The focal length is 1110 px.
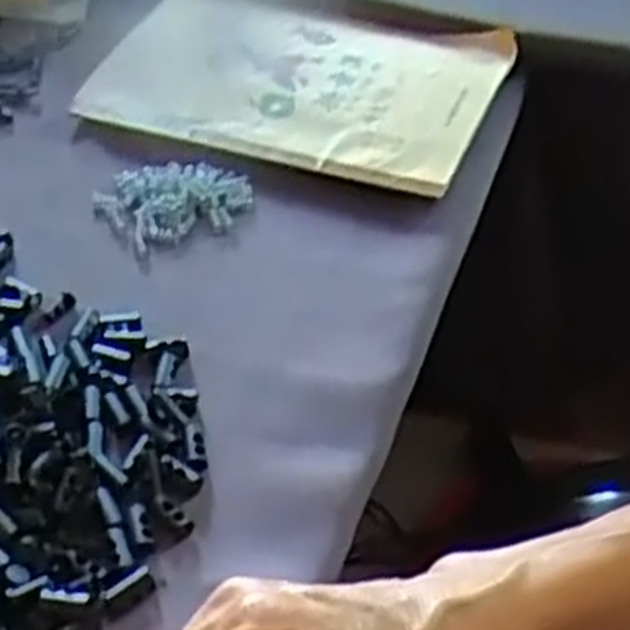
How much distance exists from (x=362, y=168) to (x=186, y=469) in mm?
204

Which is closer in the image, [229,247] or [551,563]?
[551,563]

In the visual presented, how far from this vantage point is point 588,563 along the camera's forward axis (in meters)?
0.35

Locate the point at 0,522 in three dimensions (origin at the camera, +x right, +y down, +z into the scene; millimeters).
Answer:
(-113, 74, 392)

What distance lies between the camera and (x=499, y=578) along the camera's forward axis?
35.0 cm

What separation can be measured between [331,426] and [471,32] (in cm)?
29.9

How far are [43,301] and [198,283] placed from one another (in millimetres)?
71

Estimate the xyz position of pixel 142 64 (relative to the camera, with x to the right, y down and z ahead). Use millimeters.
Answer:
(-100, -144, 649)

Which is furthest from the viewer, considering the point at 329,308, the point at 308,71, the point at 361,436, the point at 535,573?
the point at 308,71

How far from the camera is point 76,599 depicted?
376mm

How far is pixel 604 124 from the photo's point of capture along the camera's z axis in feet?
2.24

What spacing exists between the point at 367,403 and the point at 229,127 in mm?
196

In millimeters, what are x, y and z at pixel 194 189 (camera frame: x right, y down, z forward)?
(-60, -62, 555)

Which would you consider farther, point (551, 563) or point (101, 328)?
point (101, 328)

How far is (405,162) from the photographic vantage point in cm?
56.5

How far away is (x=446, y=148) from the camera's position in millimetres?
572

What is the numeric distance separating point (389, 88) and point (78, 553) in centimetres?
32.2

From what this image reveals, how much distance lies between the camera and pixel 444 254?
0.53 metres

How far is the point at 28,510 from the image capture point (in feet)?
1.30

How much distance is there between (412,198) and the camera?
54.9 centimetres

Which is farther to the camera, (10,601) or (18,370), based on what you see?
(18,370)

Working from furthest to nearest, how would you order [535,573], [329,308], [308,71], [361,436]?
[308,71] > [329,308] > [361,436] > [535,573]

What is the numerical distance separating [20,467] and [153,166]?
204 millimetres
